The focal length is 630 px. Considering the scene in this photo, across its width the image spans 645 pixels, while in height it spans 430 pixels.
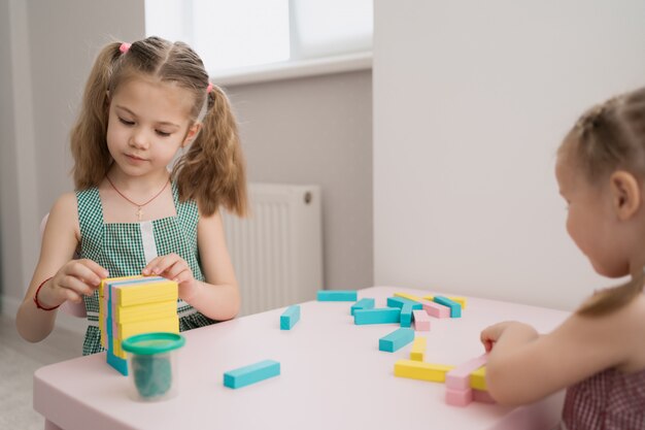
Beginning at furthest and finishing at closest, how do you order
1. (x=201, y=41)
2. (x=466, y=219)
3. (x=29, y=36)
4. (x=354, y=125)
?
(x=29, y=36) → (x=201, y=41) → (x=354, y=125) → (x=466, y=219)

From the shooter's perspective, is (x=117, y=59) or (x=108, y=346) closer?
(x=108, y=346)

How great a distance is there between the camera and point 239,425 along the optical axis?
62 cm

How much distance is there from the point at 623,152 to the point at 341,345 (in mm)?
466

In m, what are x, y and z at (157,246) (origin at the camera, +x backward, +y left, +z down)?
(-1.11, 0.29, 0.06)

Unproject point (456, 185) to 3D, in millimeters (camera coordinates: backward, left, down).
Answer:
(-1289, -273, -61)

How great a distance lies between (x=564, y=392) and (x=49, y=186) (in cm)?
260

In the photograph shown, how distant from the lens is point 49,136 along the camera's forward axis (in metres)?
2.81

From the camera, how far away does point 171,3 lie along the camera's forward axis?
2.35 m

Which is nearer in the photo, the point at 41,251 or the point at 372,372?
the point at 372,372

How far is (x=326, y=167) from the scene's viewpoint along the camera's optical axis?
182 cm

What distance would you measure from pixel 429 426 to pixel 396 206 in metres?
0.80

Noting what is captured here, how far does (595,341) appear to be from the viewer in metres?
0.59

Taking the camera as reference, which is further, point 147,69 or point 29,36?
point 29,36

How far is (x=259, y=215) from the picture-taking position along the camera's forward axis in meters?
1.87

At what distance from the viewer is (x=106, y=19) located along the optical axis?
240cm

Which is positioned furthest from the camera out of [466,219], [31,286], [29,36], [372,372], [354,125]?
[29,36]

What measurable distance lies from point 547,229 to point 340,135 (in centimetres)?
74

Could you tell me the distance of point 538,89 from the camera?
116cm

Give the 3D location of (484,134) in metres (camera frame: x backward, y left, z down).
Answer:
(-1.24, -0.32, -0.16)

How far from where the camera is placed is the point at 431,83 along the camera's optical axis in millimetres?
1303

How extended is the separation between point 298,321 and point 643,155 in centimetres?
61

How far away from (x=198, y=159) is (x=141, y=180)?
12cm
